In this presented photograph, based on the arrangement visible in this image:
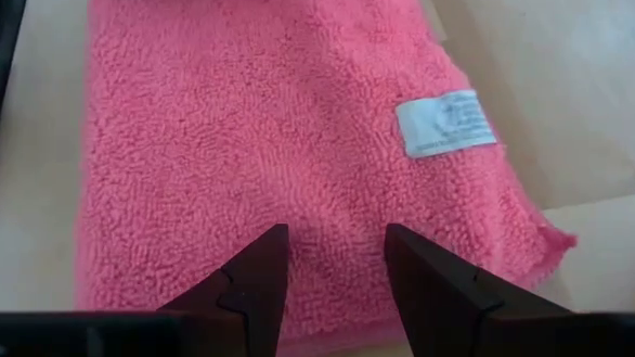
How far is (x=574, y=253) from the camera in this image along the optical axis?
0.378 feet

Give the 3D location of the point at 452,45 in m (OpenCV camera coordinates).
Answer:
(0.058, -0.057, 0.151)

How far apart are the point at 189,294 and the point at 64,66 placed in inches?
5.94

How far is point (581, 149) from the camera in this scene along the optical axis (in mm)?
129

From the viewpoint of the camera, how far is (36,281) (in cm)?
11.9

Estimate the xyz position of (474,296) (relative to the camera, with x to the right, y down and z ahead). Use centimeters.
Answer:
(2.8, 2.1, 6.4)

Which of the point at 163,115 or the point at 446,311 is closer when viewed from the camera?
the point at 446,311

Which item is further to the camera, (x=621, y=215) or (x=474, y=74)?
(x=474, y=74)

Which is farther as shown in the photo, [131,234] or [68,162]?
[68,162]

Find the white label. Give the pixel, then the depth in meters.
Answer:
(444, 123), 0.114 meters

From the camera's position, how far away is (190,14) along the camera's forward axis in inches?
5.57

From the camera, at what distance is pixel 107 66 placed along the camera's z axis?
13.3 centimetres

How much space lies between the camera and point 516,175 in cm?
12.7

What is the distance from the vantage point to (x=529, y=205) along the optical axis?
11.2 centimetres

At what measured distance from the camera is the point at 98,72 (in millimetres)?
132

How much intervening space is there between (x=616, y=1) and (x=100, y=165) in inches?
8.77

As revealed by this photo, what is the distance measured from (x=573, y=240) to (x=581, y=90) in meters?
0.07

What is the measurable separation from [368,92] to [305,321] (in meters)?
0.08
